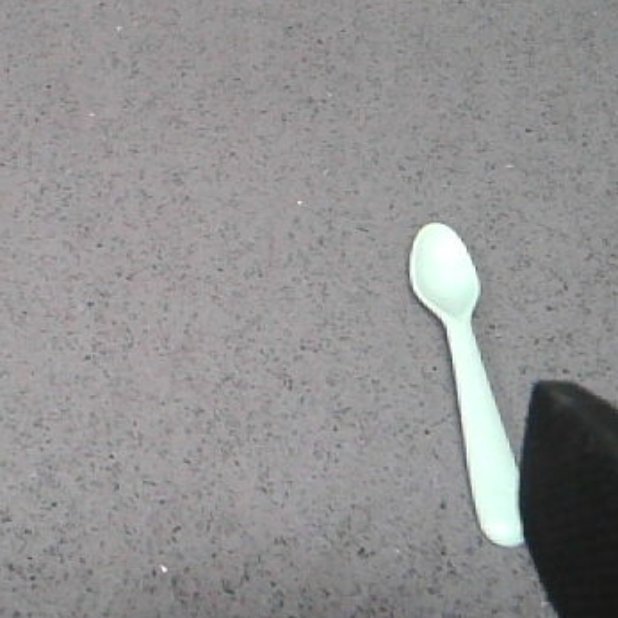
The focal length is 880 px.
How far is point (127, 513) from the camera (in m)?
0.372
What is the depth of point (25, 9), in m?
0.565
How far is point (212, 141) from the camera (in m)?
0.497
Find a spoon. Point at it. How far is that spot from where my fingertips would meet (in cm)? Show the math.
Where the fingertips would meet: pixel (237, 449), depth ~ 12.0 cm
Spoon: pixel (442, 271), depth ~ 43.1 cm
Ahead = object depth - fingertip depth = 43.1 - 12.0 = 31.1 cm
Right of the fingertips ~ 10.1 cm
Down from the fingertips ~ -0.9 cm
Total distance = sqrt(ahead**2 + right**2 + down**2) = sqrt(31.1**2 + 10.1**2 + (-0.9)**2) = 32.7 cm
